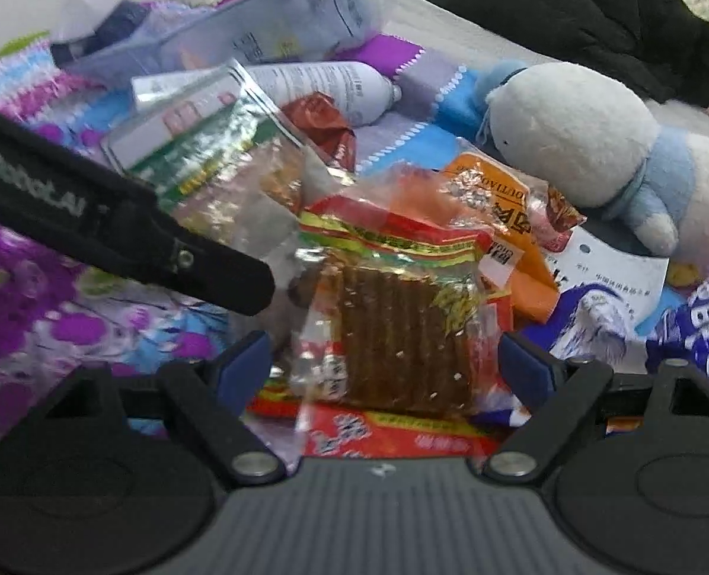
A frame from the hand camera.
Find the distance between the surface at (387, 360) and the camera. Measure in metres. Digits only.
0.164
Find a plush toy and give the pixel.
(591, 150)
